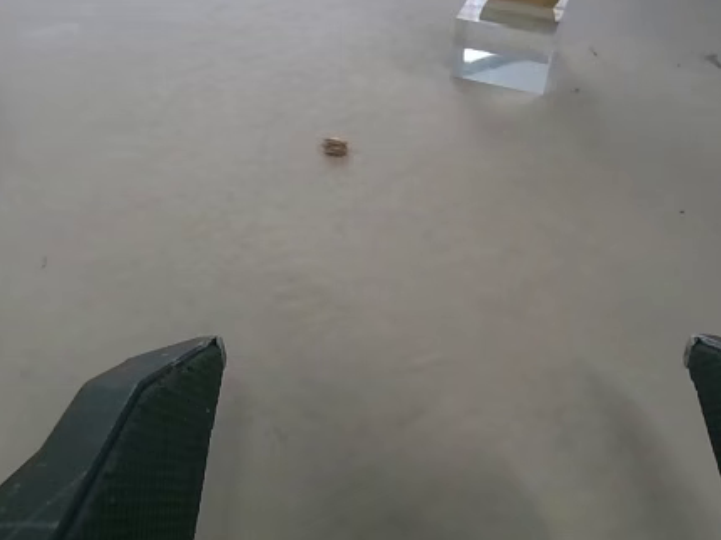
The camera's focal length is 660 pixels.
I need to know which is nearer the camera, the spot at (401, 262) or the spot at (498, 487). In this photo, of the spot at (401, 262) and the spot at (498, 487), the one closer to the camera is the spot at (498, 487).
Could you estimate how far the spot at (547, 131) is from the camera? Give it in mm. The distance from the camera to the spot at (547, 131) comes out to 186 millimetres.
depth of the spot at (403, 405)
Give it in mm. The picture puts the spot at (403, 405) at a depth of 123 millimetres.
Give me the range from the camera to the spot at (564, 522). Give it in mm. The spot at (564, 522) sits 106 millimetres from the camera.
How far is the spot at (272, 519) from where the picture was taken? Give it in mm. Along the camera's viewing axis, the spot at (272, 519) is 106 millimetres out.
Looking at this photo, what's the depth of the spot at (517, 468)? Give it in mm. The picture puts the spot at (517, 468) at a depth of 113 millimetres.
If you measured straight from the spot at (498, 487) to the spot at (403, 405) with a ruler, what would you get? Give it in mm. The Euclidean distance from the spot at (498, 487) to the spot at (403, 405) measures 23 millimetres.
